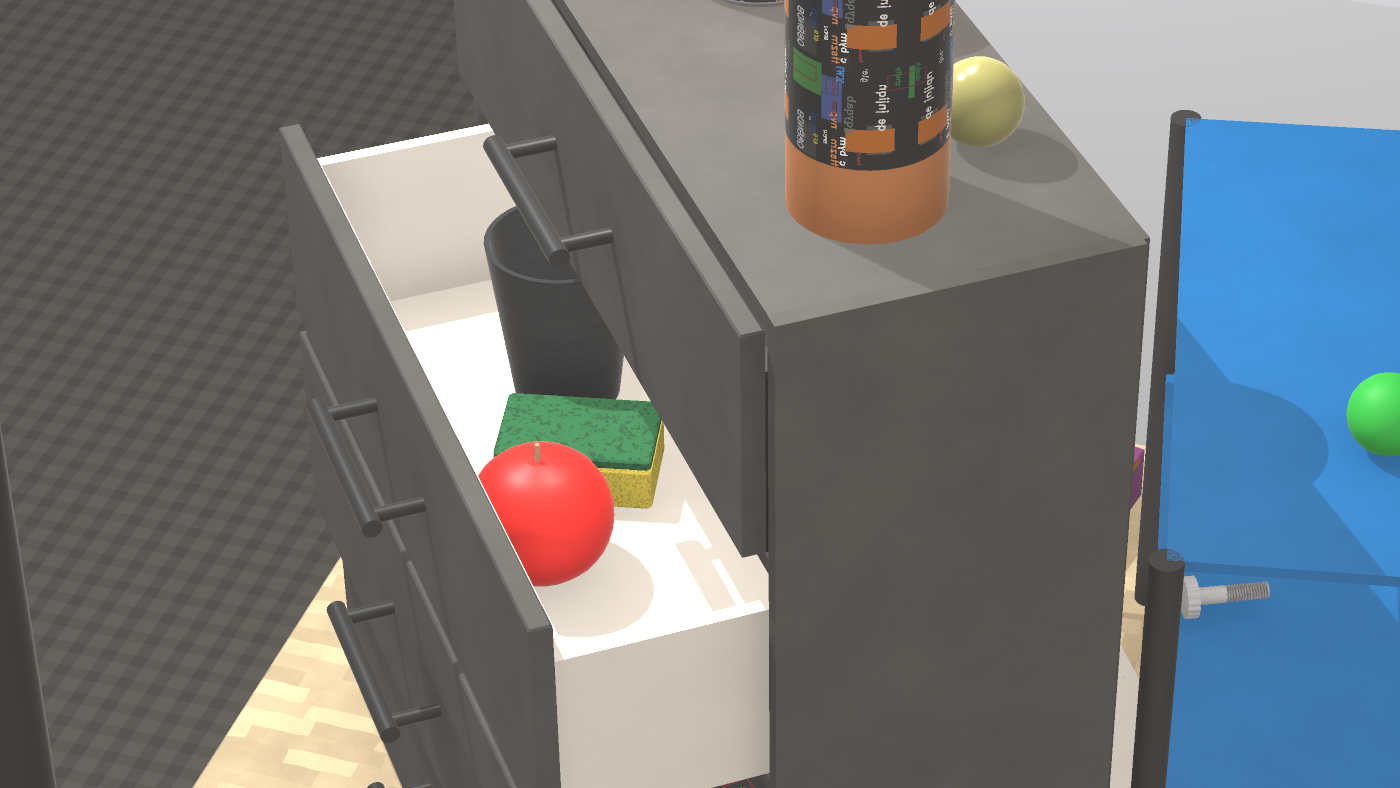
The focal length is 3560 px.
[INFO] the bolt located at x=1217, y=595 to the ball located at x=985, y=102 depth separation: 0.34 m
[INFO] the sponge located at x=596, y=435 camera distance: 1.91 m
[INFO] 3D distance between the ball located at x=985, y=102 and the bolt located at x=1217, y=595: 0.45 m
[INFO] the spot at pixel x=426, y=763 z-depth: 2.05 m
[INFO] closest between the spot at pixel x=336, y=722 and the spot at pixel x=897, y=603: the spot at pixel x=897, y=603
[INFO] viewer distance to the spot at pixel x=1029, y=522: 1.69 m
